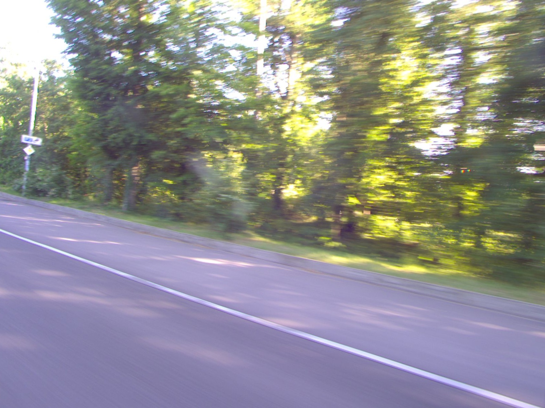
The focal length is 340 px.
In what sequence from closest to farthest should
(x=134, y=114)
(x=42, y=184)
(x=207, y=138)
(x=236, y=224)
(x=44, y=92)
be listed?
(x=236, y=224) < (x=207, y=138) < (x=134, y=114) < (x=42, y=184) < (x=44, y=92)

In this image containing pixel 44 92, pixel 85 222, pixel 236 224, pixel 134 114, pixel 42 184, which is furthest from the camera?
pixel 44 92

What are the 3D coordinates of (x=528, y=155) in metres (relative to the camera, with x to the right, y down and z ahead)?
(5.86, -1.06, 7.58)

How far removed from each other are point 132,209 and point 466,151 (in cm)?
1557

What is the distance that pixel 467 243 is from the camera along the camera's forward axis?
30.8ft

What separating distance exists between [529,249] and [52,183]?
23827 millimetres

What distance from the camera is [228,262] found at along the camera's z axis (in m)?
9.43

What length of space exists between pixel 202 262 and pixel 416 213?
11.7 m

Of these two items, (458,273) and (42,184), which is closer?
(458,273)

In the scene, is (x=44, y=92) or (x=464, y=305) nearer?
(x=464, y=305)

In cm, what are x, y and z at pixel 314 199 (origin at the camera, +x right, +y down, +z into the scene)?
(170, -16, 1352)

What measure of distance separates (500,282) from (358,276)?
3.54 meters

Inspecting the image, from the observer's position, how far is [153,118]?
1724 cm

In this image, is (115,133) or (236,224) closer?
(236,224)

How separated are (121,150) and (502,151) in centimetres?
1580

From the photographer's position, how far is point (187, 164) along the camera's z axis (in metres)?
17.6

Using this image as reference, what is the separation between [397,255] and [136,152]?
13544 mm

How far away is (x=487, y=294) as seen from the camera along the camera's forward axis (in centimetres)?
767

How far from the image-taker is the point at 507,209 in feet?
25.5

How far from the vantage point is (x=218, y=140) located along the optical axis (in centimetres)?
1460

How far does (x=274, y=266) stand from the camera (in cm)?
956

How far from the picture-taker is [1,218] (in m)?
12.6

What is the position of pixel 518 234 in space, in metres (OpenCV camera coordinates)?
(6.65, 0.78, 8.91)
